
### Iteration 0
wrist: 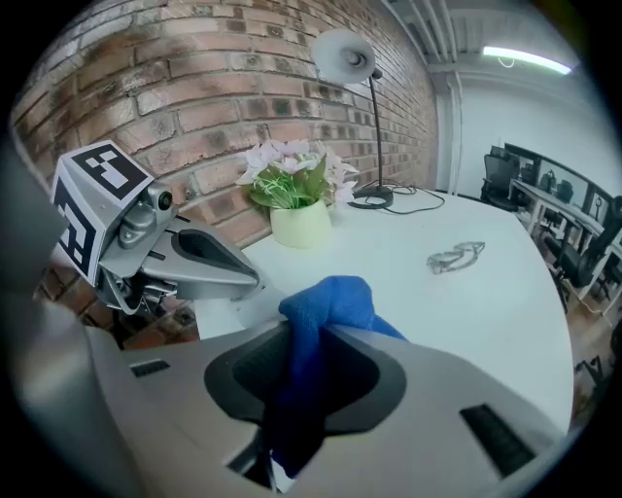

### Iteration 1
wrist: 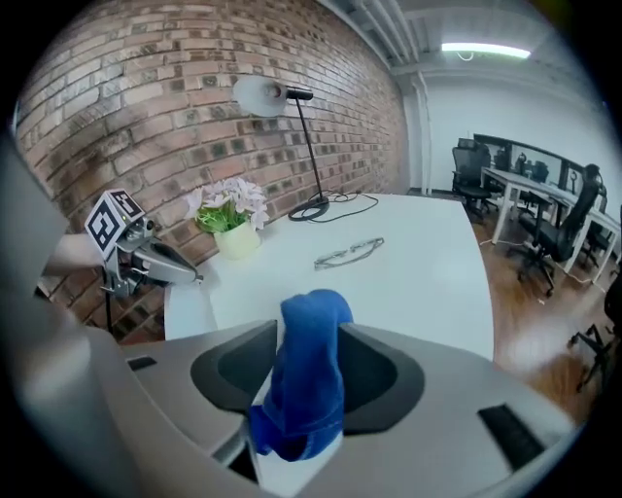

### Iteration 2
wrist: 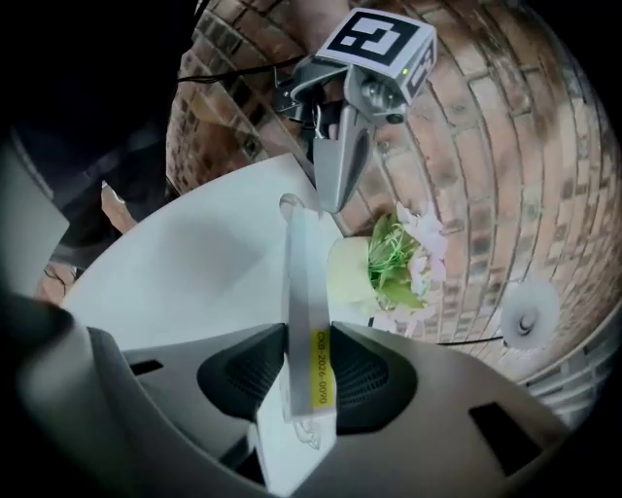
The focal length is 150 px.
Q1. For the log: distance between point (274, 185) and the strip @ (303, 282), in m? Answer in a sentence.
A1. They're about 0.163 metres apart.

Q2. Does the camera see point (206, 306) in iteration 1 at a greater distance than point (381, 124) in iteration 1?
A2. No.

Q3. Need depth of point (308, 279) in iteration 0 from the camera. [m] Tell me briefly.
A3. About 0.211 metres from the camera.

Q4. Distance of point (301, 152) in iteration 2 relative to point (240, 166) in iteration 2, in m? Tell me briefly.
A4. Somewhere around 0.184 metres.

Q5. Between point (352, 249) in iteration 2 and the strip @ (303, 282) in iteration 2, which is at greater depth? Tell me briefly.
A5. Farther: point (352, 249) in iteration 2

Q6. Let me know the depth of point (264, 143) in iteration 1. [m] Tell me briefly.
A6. Somewhere near 0.444 metres.

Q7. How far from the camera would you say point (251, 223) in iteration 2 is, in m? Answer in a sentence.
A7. The depth is 0.172 metres.

